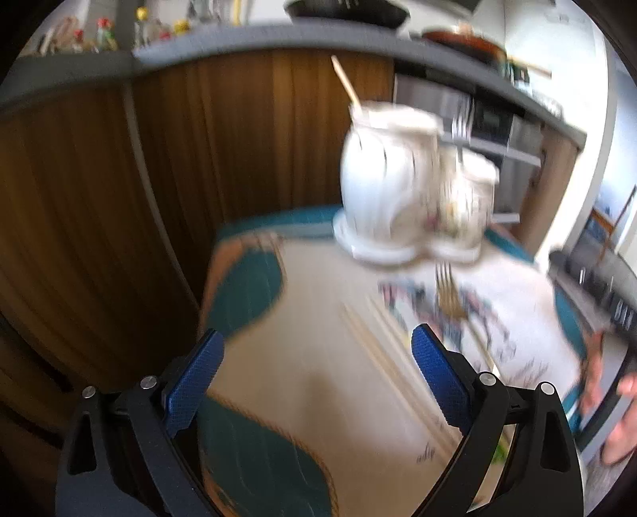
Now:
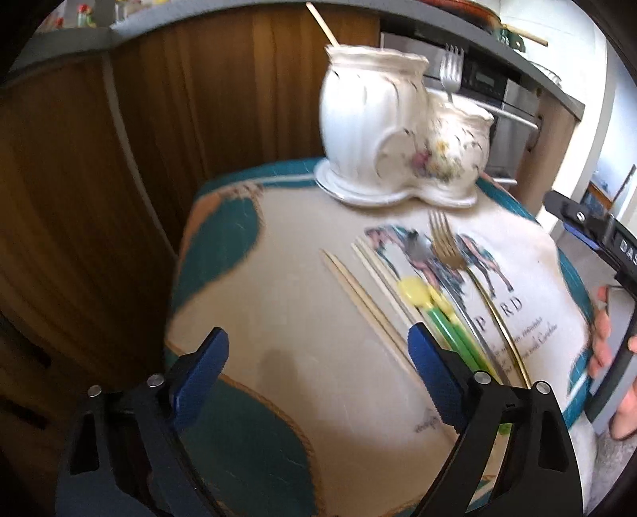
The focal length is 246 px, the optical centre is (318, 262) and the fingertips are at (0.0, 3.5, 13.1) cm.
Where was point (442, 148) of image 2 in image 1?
[452, 208]
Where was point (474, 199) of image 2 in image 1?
[477, 252]
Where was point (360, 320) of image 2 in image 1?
[373, 369]
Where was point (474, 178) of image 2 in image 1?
[479, 232]
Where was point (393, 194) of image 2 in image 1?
[404, 249]
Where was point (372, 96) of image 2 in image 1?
[392, 167]
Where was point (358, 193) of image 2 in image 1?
[373, 252]
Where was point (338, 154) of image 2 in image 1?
[356, 216]
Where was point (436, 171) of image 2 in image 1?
[445, 229]
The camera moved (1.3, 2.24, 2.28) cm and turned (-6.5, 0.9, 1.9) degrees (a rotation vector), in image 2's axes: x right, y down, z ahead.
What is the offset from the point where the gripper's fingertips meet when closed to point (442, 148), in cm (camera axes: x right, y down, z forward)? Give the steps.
Match in image 1: (452, 208)
Lens distortion: too large to triangulate
Depth by eye ≈ 17.8 cm
Right of the camera ≈ 10.9 cm
Down from the camera ≈ -10.0 cm
Offset = (right, down, depth) - fingertips = (10.9, -10.0, 17.8) - (0.0, 3.5, 13.1) = (10.9, -13.5, 4.7) cm
Between the fingers? no
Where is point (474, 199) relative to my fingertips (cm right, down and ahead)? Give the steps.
Match in image 1: (477, 252)
Lens distortion: too large to triangulate
Depth by eye ≈ 22.4 cm
Right of the camera ≈ 17.1 cm
Down from the camera ≈ -6.9 cm
Offset = (right, down, depth) - fingertips = (17.1, -6.9, 22.4) - (0.0, 3.5, 13.1) = (17.1, -10.4, 9.3) cm
Between the fingers? no
